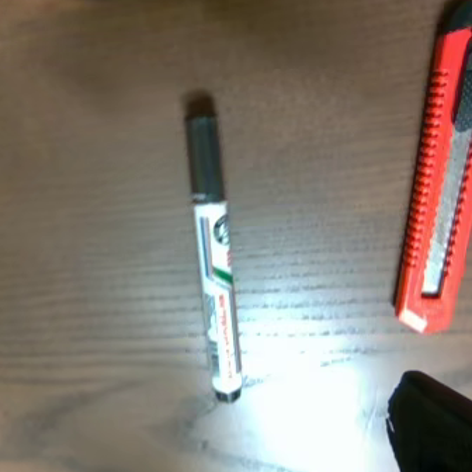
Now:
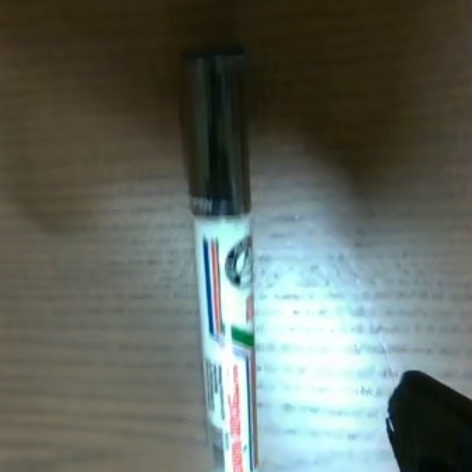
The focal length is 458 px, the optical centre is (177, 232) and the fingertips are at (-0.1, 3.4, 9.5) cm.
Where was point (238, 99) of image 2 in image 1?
[215, 139]
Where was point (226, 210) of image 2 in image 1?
[212, 199]
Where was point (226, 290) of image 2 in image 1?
[214, 247]
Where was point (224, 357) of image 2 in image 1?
[215, 290]
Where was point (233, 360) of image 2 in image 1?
[221, 291]
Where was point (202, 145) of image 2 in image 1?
[198, 164]
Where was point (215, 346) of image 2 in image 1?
[210, 283]
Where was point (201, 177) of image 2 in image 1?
[198, 182]
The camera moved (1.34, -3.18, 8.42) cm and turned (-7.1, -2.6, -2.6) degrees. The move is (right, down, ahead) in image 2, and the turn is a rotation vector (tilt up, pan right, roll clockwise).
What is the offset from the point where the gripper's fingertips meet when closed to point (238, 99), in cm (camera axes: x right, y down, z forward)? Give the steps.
In image 1: (215, 139)
Lens distortion: small
Without the rotation = (215, 139) rotated by (7.1, 2.6, 2.6) degrees = (243, 80)
Disparity in y = 80 − 99 = -19 px
Pixels from centre = 80 − 232 = -152 px
Depth = (focal length × move down − pixels from centre × move ahead) / disparity = (458 × (-3.18) − (-152) × 8.42) / (-19) = (-1456.44 − (-1279.84)) / (-19) = -176.6 / (-19) = 9.3 cm
Right of the camera = (x − centre x) × depth / focal length = (238 − 177) × 9.3 / 458 = 1.2 cm
Down from the camera = (y − centre y) × depth / focal length = (99 − 232) × 9.3 / 458 = -2.7 cm
Offset = (right, down, depth) − fingertips = (1.2, -2.7, 9.3) − (-0.1, 3.4, 9.5) = (1.3, -6.1, -0.2) cm
Would closing now pinch that exact spot? no
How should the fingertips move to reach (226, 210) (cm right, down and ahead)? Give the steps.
In image 1: (212, 199)
Lens distortion: small
Without the rotation = (212, 199) rotated by (7.1, 2.6, 2.6) degrees = (237, 143)
Disparity in y = 143 − 210 = -67 px
Pixels from centre = 143 − 232 = -89 px
Depth = (focal length × move down − pixels from centre × move ahead) / disparity = (458 × (-3.18) − (-89) × 8.42) / (-67) = (-1456.44 − (-749.38)) / (-67) = -707.06 / (-67) = 10.6 cm
Right of the camera = (x − centre x) × depth / focal length = (226 − 177) × 10.6 / 458 = 1.1 cm
Down from the camera = (y − centre y) × depth / focal length = (210 − 232) × 10.6 / 458 = -0.5 cm
Offset = (right, down, depth) − fingertips = (1.1, -0.5, 10.6) − (-0.1, 3.4, 9.5) = (1.2, -3.9, 1.1) cm
Would closing now pinch that exact spot? no
